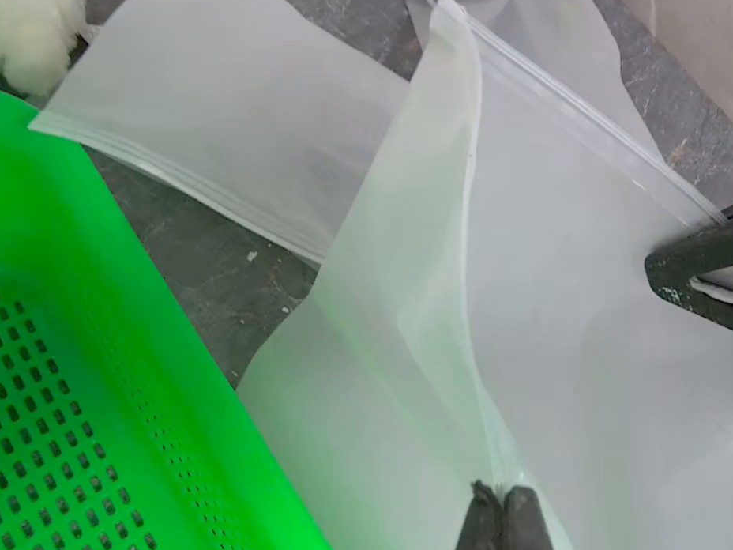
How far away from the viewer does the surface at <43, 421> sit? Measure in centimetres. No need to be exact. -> 31 cm
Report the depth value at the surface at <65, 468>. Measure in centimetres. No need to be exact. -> 30 cm
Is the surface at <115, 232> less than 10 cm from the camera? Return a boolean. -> False
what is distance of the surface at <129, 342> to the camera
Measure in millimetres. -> 250 mm
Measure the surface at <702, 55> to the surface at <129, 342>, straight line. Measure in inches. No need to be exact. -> 25 in
